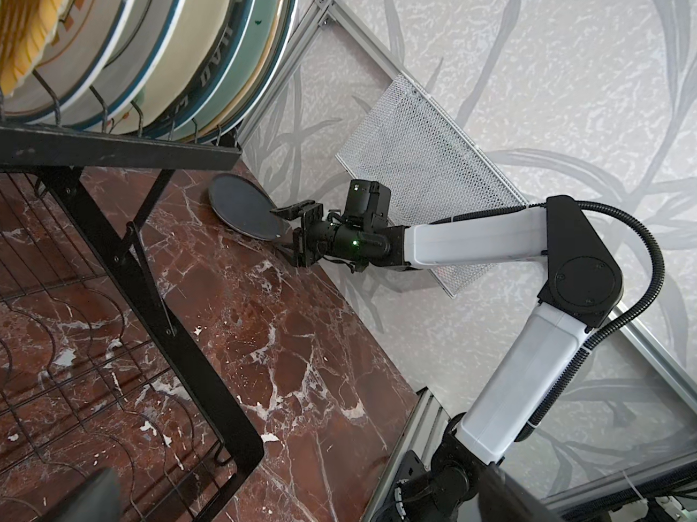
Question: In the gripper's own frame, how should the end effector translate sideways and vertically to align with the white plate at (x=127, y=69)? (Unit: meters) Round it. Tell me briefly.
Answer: Move 0.08 meters left and 0.10 meters up.

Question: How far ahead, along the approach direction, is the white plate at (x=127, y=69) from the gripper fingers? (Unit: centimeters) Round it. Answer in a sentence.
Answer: The white plate at (x=127, y=69) lies ahead of the gripper tips, along the gripper axis, by 14 centimeters.

